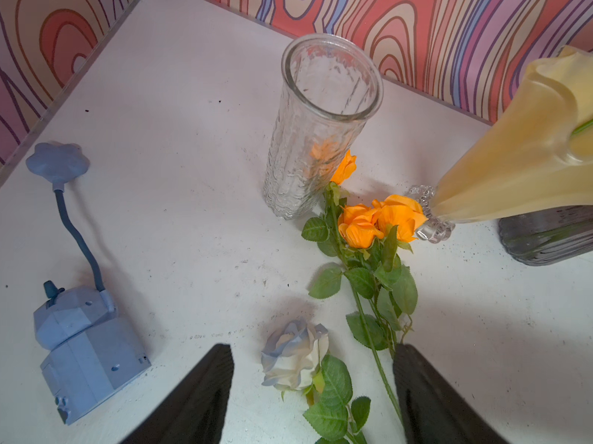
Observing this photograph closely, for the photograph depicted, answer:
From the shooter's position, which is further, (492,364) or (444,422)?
(492,364)

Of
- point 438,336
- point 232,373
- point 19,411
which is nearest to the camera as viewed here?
point 232,373

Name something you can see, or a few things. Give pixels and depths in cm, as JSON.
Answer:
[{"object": "orange roses", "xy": [362, 225], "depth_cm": 30.8}]

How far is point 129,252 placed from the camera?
29.5 cm

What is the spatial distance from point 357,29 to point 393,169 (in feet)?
0.85

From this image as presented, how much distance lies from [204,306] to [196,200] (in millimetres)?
123

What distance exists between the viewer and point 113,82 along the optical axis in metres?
0.35

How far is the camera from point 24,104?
0.34 m

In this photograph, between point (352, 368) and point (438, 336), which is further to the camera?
point (438, 336)

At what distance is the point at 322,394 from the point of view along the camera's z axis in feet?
0.87

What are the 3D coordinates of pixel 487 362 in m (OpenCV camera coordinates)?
(0.270, 0.186, 0.337)

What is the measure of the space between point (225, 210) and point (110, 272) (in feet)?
0.45

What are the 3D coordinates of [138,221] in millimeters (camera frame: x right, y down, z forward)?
(-186, 0, 307)

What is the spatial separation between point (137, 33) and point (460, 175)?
0.50m

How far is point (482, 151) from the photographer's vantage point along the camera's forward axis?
0.26m

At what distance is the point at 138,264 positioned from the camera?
0.960 ft

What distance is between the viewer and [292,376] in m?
0.26

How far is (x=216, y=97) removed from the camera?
0.38 metres
